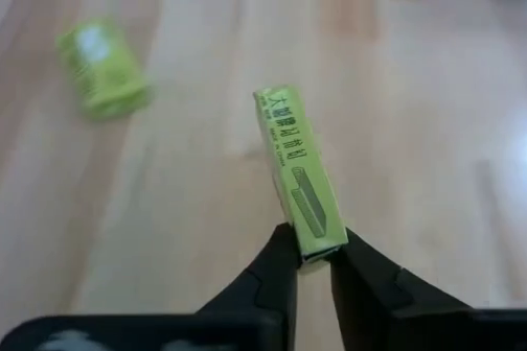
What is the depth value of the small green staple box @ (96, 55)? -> Looking through the camera, the small green staple box @ (96, 55) is about 158mm away.
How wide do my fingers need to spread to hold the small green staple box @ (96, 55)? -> The breadth of the small green staple box @ (96, 55) is about 29mm.
